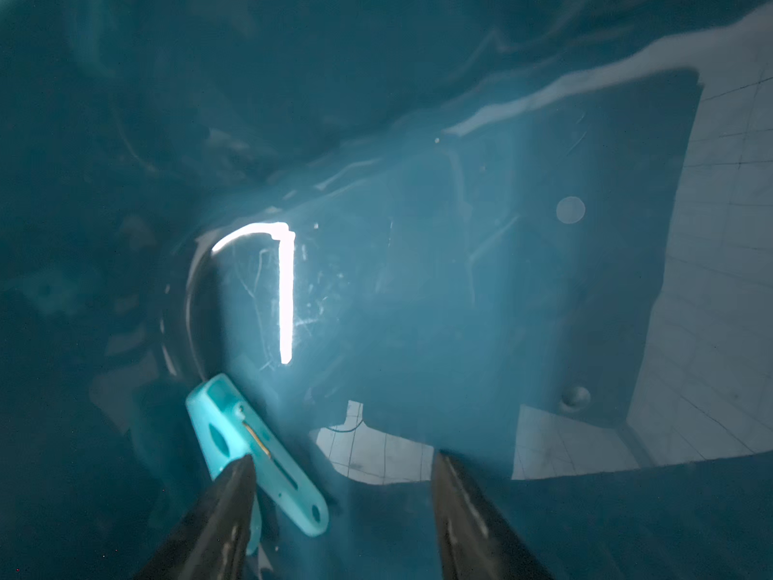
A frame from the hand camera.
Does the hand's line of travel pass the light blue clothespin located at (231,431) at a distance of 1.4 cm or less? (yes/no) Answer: no
